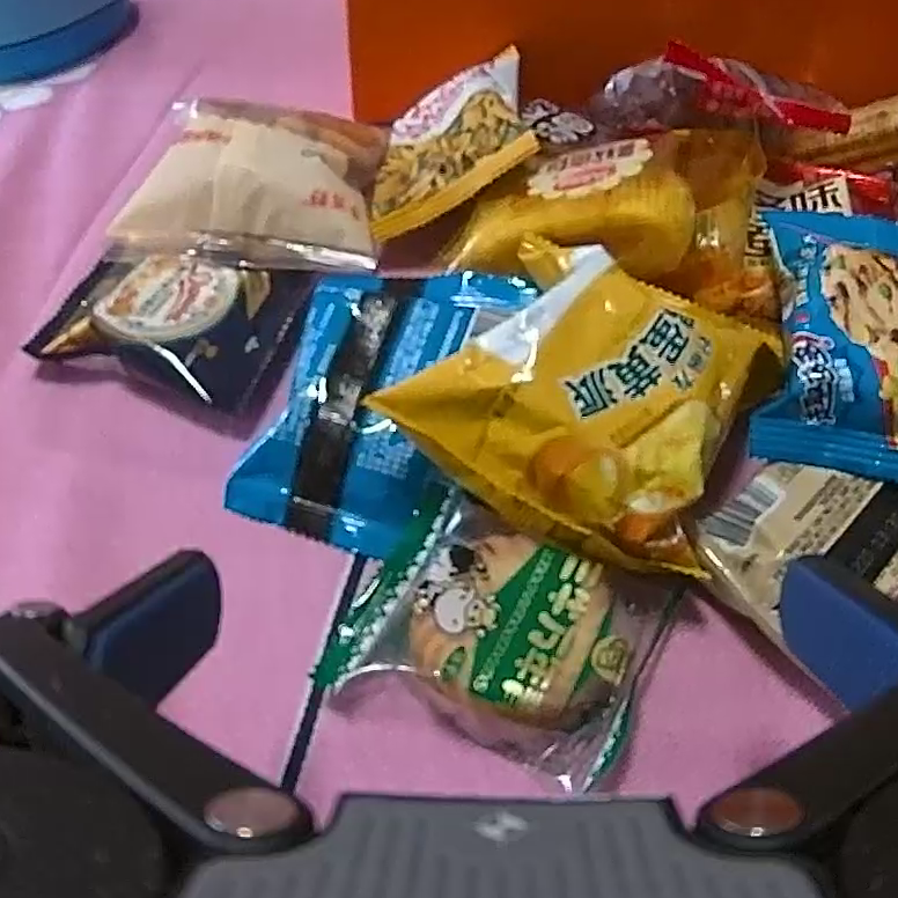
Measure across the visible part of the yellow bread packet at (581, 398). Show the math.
True size: about 7.0 cm
Opposite edges: (514, 526), (643, 283)
Size in pixels = sqrt((643 - 514)^2 + (526 - 283)^2) = 275 px
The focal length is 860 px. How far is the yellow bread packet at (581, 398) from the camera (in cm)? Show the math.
Depth = focal length * true size / size in pixels = 860 * 7.0 / 275 = 21.9 cm
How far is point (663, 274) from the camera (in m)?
0.264
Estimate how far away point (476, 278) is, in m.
0.262
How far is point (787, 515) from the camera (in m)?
0.215
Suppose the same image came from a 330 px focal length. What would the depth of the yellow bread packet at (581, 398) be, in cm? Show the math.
Depth = focal length * true size / size in pixels = 330 * 7.0 / 275 = 8.4 cm
